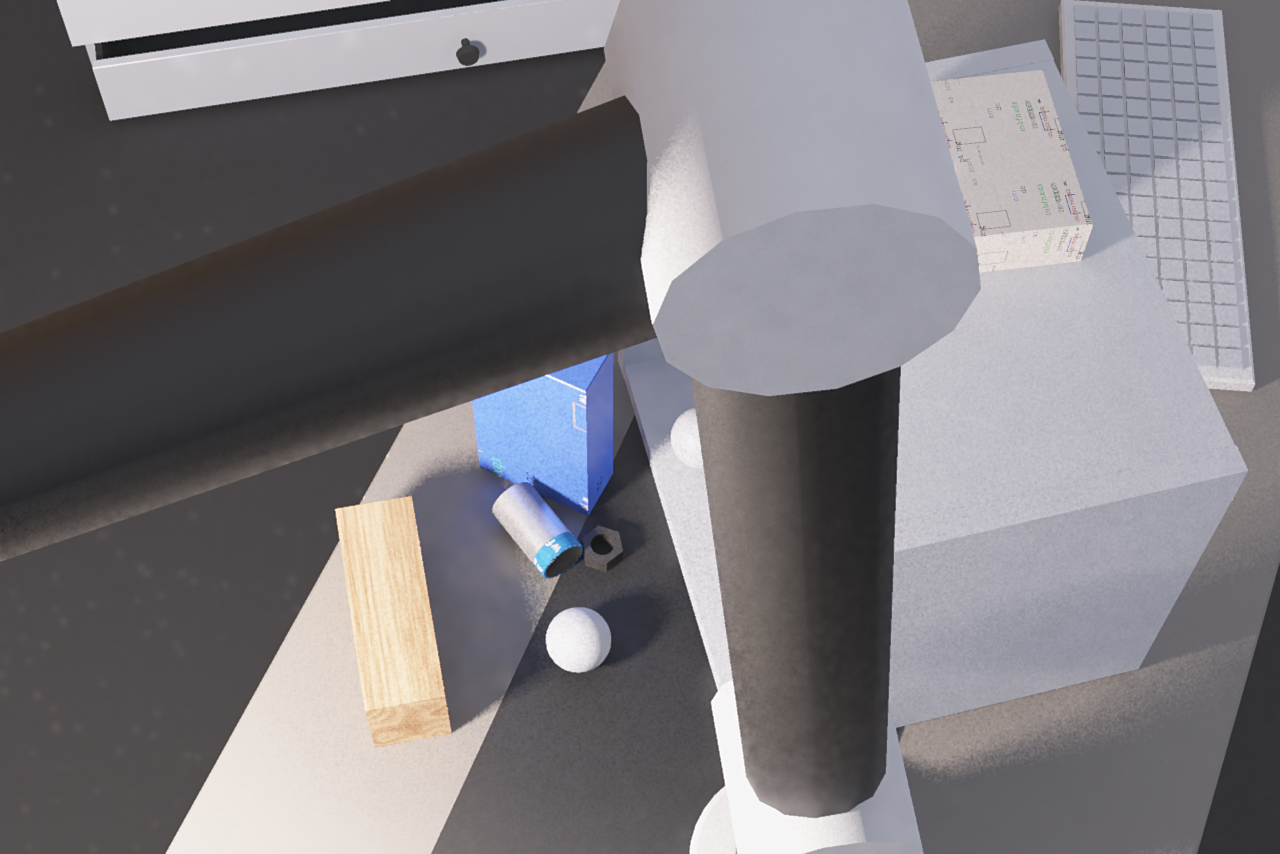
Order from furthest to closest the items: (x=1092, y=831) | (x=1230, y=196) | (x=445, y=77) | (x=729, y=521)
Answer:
(x=445, y=77), (x=1230, y=196), (x=1092, y=831), (x=729, y=521)

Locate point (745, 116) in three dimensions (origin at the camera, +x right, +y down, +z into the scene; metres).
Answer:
(0.031, -0.090, 0.587)

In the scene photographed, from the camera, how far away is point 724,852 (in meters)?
1.25

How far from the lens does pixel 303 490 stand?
83.78 inches

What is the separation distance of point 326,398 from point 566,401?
0.63m

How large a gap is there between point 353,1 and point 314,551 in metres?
0.59

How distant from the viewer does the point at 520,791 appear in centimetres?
130.2

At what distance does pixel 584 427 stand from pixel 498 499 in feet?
0.36

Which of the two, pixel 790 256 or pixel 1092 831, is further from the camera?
pixel 1092 831

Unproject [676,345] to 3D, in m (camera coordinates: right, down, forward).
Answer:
(0.011, -0.025, 0.616)

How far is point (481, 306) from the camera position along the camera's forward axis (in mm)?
631

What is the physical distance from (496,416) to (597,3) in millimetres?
1127

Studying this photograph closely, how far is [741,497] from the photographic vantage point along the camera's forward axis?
2.514 ft

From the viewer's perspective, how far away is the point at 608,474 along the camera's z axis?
1.41m

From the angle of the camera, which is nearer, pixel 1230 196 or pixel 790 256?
pixel 790 256

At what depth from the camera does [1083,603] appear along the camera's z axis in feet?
4.02

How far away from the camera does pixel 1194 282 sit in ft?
4.90
